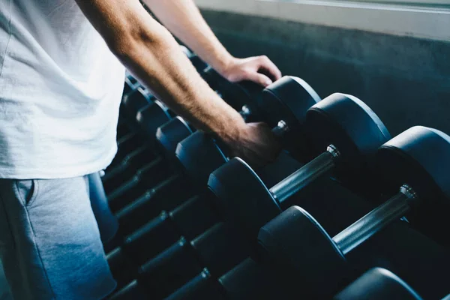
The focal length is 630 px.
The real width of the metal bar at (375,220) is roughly 3.1cm.
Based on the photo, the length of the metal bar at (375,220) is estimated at 14.4cm.
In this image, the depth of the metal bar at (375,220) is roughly 97.2cm.
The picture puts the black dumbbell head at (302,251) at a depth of 88.9cm.
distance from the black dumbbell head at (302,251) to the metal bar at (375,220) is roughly 15.1cm
